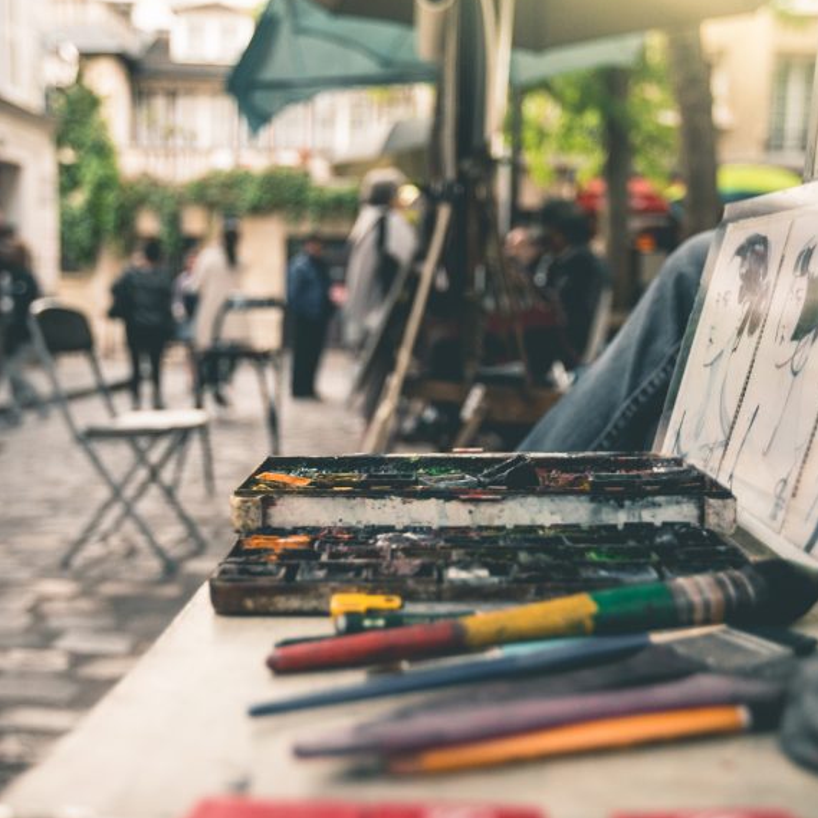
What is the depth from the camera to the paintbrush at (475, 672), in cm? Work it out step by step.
Opposite edges: (255, 703), (653, 644)
Physical size across the view ≈ 33.1 cm
Size in the image = sqrt((653 - 255)^2 + (703 - 644)^2) = 402 px
Focal length ≈ 930 px
Distance = focal length * physical size / size in the image = 930 * 33.1 / 402 = 76.6 cm
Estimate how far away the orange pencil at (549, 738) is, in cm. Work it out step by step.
Opposite edges: (388, 765), (751, 714)
Physical size across the view ≈ 26.6 cm
Size in the image = sqrt((751 - 388)^2 + (765 - 714)^2) = 367 px
Distance = focal length * physical size / size in the image = 930 * 26.6 / 367 = 67.4 cm
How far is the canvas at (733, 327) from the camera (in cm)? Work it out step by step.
Opposite edges: (758, 217), (689, 462)
Physical size across the view ≈ 37.4 cm
Size in the image = sqrt((758 - 689)^2 + (462 - 217)^2) = 255 px
Distance = focal length * physical size / size in the image = 930 * 37.4 / 255 = 136.4 cm
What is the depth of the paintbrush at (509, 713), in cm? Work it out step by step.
Opposite edges: (294, 750), (776, 682)
Physical size across the view ≈ 35.7 cm
Size in the image = sqrt((776 - 294)^2 + (750 - 682)^2) = 487 px
Distance = focal length * physical size / size in the image = 930 * 35.7 / 487 = 68.2 cm
